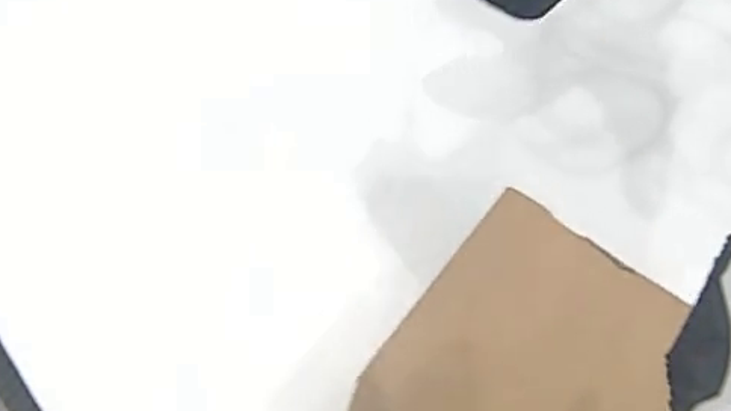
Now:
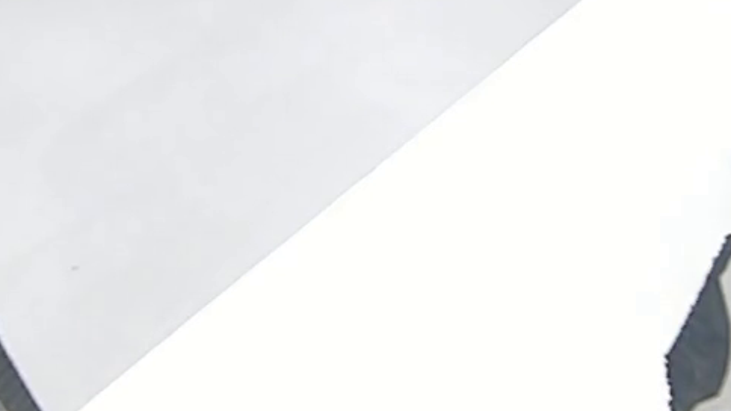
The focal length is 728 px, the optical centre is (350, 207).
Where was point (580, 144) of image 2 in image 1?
out of view
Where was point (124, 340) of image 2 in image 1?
out of view
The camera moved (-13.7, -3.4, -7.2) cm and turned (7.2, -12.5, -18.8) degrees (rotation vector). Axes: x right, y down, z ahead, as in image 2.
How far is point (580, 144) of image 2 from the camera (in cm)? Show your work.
In image 1: out of view, so can't triangulate
Estimated depth ≈ 45.7 cm
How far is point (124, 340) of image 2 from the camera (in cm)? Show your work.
In image 1: out of view, so can't triangulate
Estimated depth ≈ 101.1 cm
